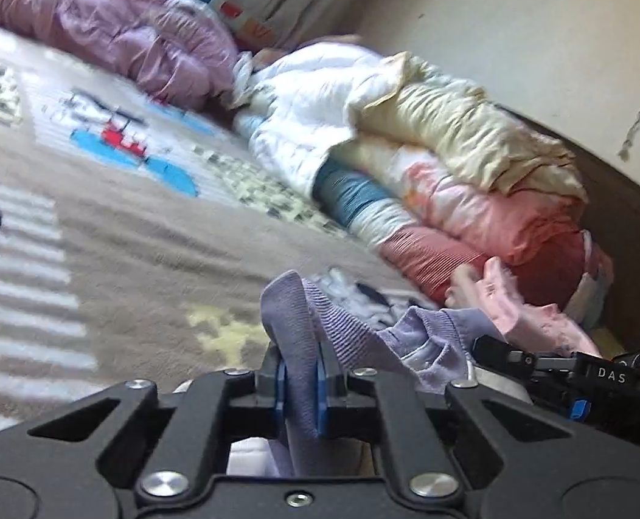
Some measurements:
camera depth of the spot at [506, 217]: 0.74m
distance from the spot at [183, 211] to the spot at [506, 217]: 0.55m
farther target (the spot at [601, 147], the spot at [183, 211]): the spot at [601, 147]
